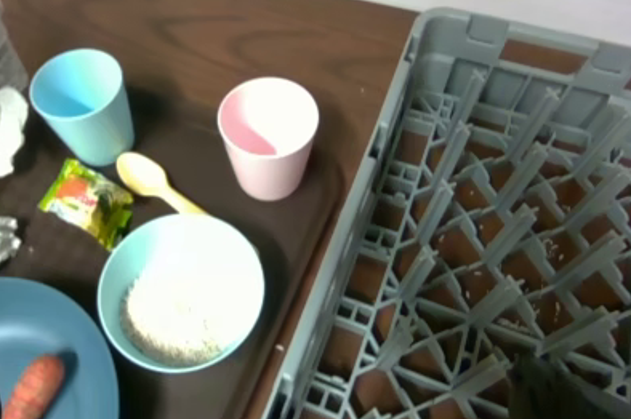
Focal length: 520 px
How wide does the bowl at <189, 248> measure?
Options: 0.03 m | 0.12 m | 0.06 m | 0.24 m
0.12 m

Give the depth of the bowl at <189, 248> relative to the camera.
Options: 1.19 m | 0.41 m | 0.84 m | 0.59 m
0.41 m

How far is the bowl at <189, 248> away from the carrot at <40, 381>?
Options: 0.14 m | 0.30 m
0.14 m

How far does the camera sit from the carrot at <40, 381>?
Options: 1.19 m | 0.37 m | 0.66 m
0.37 m

